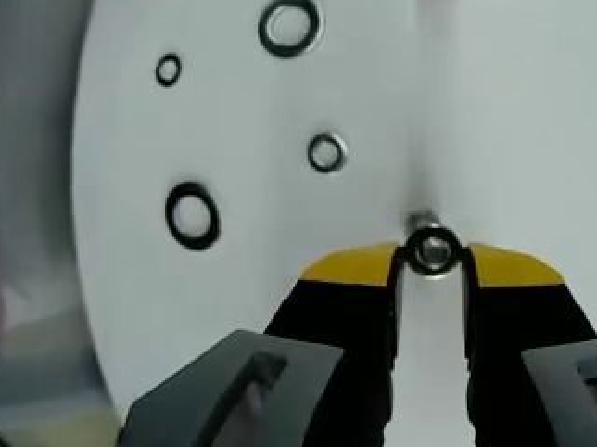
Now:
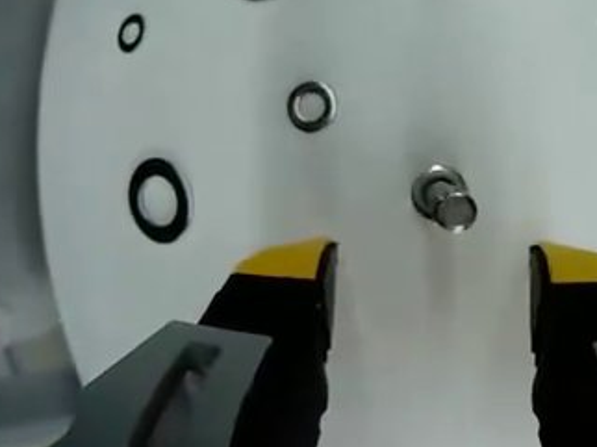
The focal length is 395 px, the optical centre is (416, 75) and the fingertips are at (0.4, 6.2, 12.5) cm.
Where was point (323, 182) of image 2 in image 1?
[334, 212]
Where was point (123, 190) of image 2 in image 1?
[159, 205]
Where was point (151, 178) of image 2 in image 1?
[186, 198]
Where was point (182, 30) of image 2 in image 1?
[216, 75]
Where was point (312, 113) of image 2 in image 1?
[327, 159]
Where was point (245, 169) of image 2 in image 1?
[270, 197]
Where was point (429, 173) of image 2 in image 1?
[420, 223]
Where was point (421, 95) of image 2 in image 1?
[417, 151]
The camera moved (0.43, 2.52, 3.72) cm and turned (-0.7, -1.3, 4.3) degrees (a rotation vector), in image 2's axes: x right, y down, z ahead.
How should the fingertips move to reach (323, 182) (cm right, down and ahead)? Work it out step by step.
In image 1: (334, 212)
Lens distortion: small
With the camera's turn undone = (334, 212) rotated by (0.7, 1.3, -4.3) degrees = (354, 211)
Shift in x = 354 − 323 = 31 px
Pixels from centre = 354 − 416 = -62 px
Depth = (focal length × move right − pixels from centre × move ahead) / shift = (395 × 0.43 − (-62) × 3.72) / 31 = (169.85 − (-230.64)) / 31 = 400.49 / 31 = 12.9 cm
Right of the camera ≈ -3.2 cm
Down from the camera ≈ 3.7 cm
From the fingertips = (right, down, depth) − fingertips = (-3.2, 3.7, 12.9) − (0.4, 6.2, 12.5) = (-3.6, -2.5, 0.4) cm
Between the fingers? no
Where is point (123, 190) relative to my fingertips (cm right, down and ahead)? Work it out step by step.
In image 1: (159, 205)
Lens distortion: too large to triangulate
Depth ≈ 13.5 cm
Right of the camera ≈ -13.1 cm
Down from the camera ≈ 5.1 cm
From the fingertips = (right, down, depth) − fingertips = (-13.1, 5.1, 13.5) − (0.4, 6.2, 12.5) = (-13.5, -1.1, 1.0) cm
Between the fingers? no
